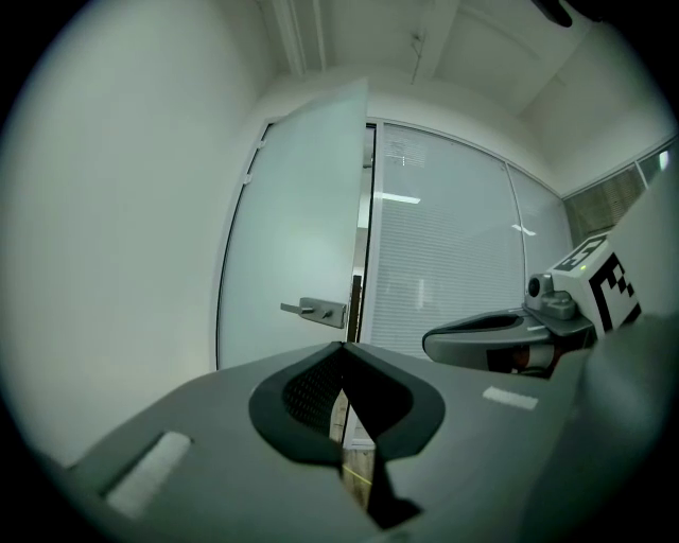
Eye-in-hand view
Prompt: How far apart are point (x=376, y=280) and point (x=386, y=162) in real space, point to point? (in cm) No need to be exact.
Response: 73

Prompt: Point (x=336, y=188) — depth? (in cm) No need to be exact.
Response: 54

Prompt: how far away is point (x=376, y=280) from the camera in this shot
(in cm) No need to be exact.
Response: 79

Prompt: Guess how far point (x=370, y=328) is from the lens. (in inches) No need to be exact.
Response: 30

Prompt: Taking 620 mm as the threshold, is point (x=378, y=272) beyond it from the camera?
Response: Yes.

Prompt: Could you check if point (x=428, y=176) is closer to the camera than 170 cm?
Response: Yes.

